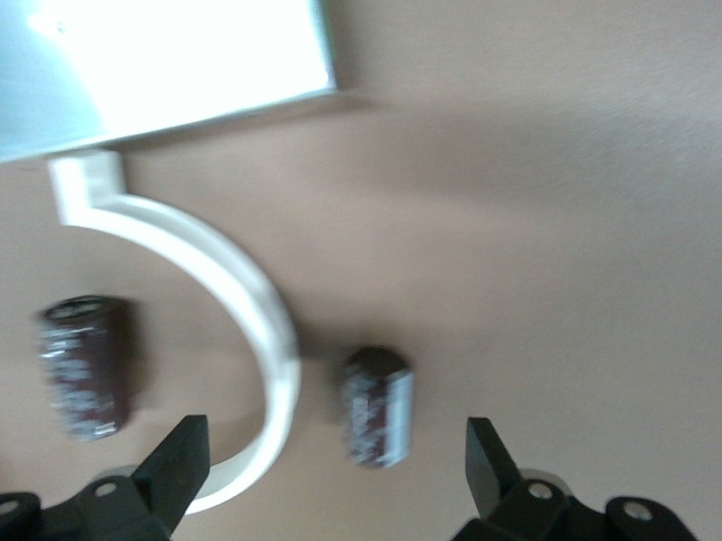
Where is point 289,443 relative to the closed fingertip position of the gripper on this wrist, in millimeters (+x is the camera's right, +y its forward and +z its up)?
(-30, 68, -27)

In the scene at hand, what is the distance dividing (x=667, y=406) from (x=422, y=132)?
7.07 inches

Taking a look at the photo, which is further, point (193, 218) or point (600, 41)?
point (193, 218)

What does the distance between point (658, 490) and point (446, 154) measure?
0.214 meters

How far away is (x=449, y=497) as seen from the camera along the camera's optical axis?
241 mm

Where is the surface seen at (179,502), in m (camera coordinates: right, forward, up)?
(-0.055, 0.128, -0.067)

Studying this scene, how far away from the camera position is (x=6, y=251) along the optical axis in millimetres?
200

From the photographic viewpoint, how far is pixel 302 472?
239 mm

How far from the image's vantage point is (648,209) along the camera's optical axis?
0.179 metres

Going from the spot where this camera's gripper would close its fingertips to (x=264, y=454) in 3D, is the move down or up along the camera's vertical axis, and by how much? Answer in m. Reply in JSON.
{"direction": "down", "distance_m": 0.023}

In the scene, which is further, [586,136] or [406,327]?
[406,327]

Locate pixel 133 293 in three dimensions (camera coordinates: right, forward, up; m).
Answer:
(-0.109, 0.205, -0.009)

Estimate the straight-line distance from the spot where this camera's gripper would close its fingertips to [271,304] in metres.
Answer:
0.064

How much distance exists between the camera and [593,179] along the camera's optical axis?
17.6 centimetres

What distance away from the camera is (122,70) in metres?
0.134

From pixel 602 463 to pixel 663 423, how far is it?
0.121 ft

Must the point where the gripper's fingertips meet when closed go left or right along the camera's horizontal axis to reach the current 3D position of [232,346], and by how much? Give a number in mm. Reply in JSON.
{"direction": "left", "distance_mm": 54}

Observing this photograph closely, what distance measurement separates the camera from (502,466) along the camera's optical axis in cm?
11.8

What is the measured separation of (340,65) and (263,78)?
43mm

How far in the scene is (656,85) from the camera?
6.39 inches

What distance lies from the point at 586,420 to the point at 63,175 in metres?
0.255

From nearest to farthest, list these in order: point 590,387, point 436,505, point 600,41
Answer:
point 600,41, point 590,387, point 436,505

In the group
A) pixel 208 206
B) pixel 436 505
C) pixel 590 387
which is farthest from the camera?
pixel 436 505

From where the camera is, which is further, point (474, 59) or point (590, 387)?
point (590, 387)

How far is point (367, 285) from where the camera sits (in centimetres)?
19.7

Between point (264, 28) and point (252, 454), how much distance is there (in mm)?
185

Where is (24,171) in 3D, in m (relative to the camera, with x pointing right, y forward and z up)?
(-0.146, 0.186, 0.044)
